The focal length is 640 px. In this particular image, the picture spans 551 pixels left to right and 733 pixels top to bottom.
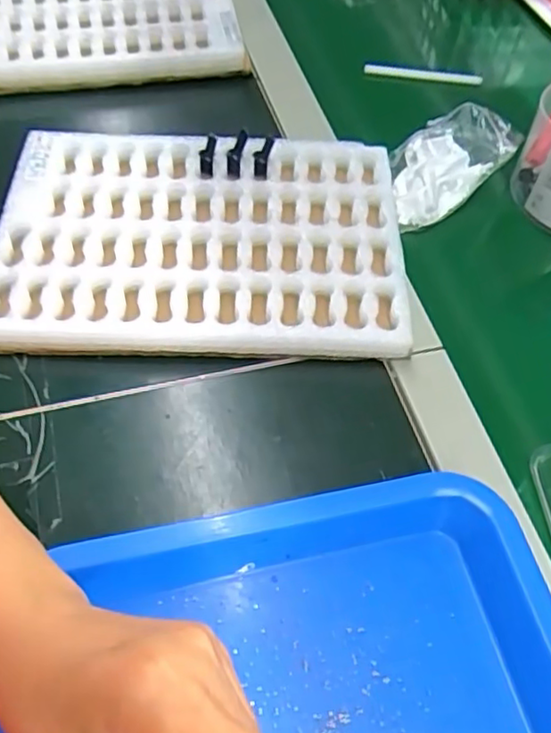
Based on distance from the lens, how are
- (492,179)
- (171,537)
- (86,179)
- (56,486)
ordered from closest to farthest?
(171,537)
(56,486)
(86,179)
(492,179)

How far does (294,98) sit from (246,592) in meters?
0.713

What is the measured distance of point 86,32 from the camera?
0.571 meters

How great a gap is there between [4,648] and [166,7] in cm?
56.3

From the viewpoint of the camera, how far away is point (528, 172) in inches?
19.96

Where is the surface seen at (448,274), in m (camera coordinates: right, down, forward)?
(0.149, -0.079, 0.570)

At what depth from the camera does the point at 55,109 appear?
22.08 inches

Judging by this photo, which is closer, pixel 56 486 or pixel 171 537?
pixel 171 537

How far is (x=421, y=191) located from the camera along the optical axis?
491mm

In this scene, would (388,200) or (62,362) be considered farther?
(388,200)

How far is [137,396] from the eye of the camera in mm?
395

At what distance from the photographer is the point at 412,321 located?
16.24 inches

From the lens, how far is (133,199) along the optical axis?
462 mm

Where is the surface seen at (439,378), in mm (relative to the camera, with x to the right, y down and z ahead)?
(108, 9, 429)

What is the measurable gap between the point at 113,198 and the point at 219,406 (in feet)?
0.599

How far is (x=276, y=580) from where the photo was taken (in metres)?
0.335

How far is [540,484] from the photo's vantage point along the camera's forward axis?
14.92 inches

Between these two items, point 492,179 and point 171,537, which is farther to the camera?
point 492,179

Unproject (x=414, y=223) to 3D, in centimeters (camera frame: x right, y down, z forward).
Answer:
(10.4, -10.7, 49.6)

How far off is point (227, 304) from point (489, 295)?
24.3 centimetres

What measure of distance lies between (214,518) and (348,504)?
70 mm

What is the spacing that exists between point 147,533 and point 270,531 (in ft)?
0.204

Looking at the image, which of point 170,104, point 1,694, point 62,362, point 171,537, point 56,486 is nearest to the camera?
point 1,694
